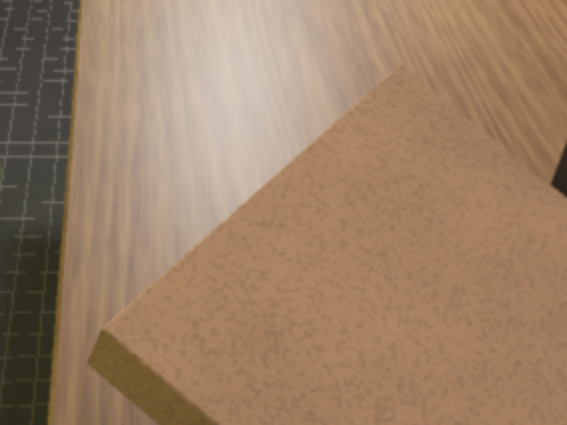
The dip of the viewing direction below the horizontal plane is 39 deg.
